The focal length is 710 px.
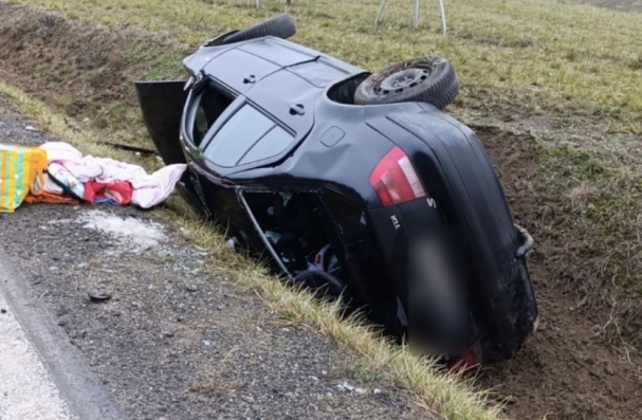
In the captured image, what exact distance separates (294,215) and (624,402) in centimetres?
225

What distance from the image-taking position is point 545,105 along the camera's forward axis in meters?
7.49

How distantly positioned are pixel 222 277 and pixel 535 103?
4.94 m

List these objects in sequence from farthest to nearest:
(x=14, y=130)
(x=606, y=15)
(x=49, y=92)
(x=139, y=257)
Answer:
(x=606, y=15)
(x=49, y=92)
(x=14, y=130)
(x=139, y=257)

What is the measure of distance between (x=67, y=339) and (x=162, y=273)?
2.54 ft

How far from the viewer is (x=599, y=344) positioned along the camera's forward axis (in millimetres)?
4601

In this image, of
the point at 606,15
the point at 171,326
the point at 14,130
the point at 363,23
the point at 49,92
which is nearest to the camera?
the point at 171,326

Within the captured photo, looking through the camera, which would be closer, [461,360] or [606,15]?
[461,360]

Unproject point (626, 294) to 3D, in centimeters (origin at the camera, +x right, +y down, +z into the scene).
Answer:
(207, 57, 471)

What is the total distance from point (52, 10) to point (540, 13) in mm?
14517

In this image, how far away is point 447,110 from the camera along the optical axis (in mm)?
7624

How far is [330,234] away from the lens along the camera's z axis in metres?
3.82

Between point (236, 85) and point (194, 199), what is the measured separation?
2.90 ft

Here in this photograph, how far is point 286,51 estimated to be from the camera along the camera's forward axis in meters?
5.40

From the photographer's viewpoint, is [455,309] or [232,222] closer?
[455,309]

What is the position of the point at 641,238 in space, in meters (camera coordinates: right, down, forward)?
(2.27, 0.20, 4.91)

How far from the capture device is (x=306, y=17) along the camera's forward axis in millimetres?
16925

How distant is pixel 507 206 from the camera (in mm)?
3774

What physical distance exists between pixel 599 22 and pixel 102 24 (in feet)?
44.8

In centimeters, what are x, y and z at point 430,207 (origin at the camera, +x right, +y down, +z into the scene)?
(54, -1, 349)

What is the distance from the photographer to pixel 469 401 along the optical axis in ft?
9.32

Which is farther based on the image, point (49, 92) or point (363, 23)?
point (363, 23)

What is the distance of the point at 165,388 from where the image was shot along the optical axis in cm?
277
